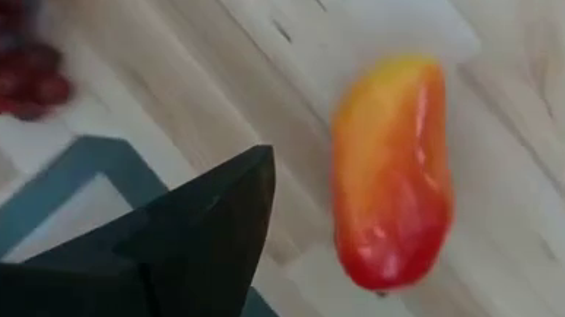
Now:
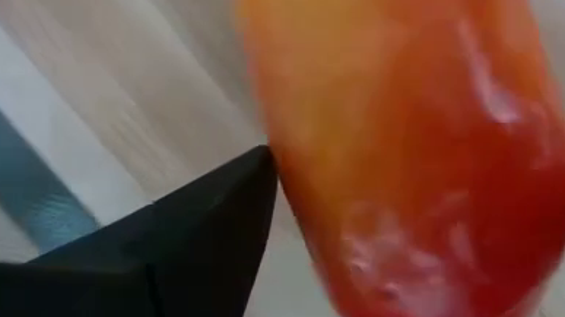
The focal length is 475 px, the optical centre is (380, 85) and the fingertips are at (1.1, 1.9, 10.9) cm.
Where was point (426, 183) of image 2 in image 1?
[395, 207]
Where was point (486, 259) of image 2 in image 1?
[414, 249]
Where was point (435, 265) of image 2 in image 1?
[394, 249]
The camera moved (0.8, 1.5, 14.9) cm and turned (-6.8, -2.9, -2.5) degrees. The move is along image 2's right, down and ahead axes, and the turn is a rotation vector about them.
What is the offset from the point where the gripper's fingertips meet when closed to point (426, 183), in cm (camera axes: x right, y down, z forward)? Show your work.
Same point in image 1: (395, 207)
Lens distortion: small
Without the rotation = (395, 207) rotated by (6.8, 2.9, 2.5) degrees = (415, 150)
Parallax in y = 150 - 183 = -33 px
Pixels from centre = 150 - 85 = 65 px
Depth = (focal length * move down - pixels from centre * move ahead) / parallax = (475 * 1.5 - 65 * 14.9) / (-33) = (712.5 - 968.5) / (-33) = -256 / (-33) = 7.8 cm
Right of the camera = (x - centre x) * depth / focal length = (426 - 380) * 7.8 / 475 = 0.8 cm
Down from the camera = (y - centre y) * depth / focal length = (183 - 85) * 7.8 / 475 = 1.6 cm
Offset = (right, down, depth) - fingertips = (0.8, 1.6, 7.8) - (1.1, 1.9, 10.9) = (-0.3, -0.3, -3.1) cm
Between the fingers? maybe
